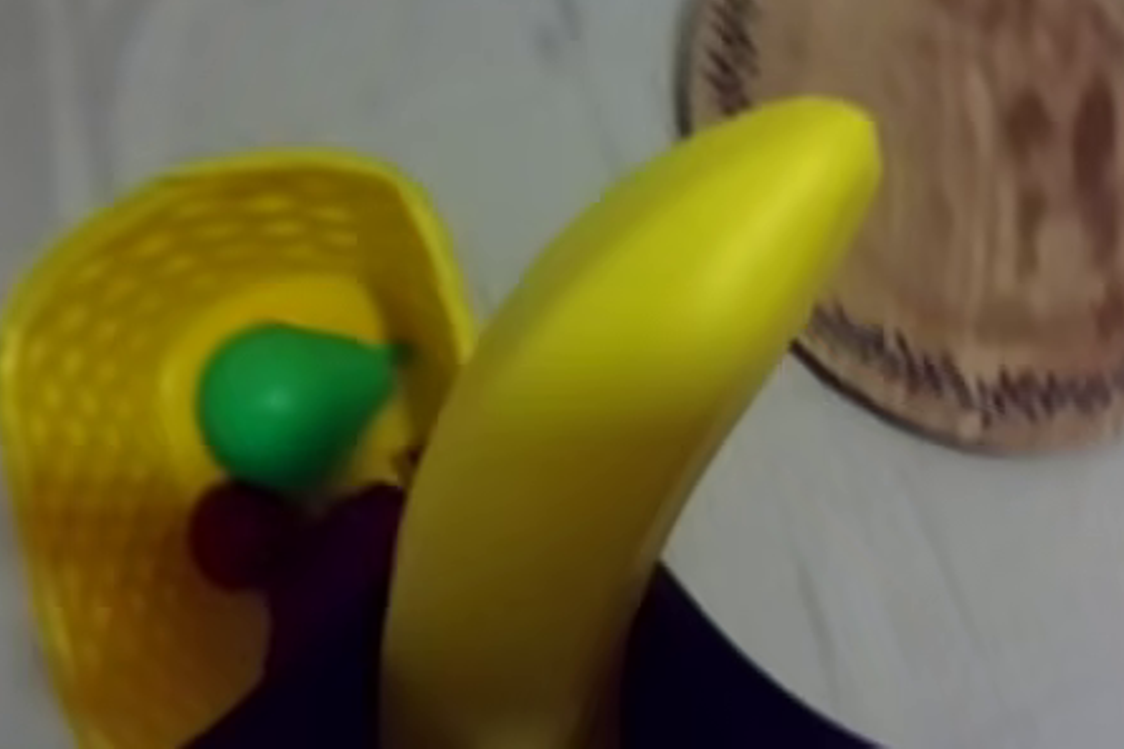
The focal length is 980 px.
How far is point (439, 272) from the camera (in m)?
0.35
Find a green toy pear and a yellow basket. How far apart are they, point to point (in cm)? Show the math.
Green toy pear: at (297, 383), depth ≈ 38.5 cm
Yellow basket: at (279, 234), depth ≈ 39.7 cm
Difference across the image ≈ 6.1 cm
Depth difference = 39.7 − 38.5 = 1.2 cm
Distance = √(difference across the image² + depth difference²) = √(6.1² + 1.2²) = 6.2 cm
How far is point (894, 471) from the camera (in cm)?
40.1
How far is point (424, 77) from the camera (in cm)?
47.3
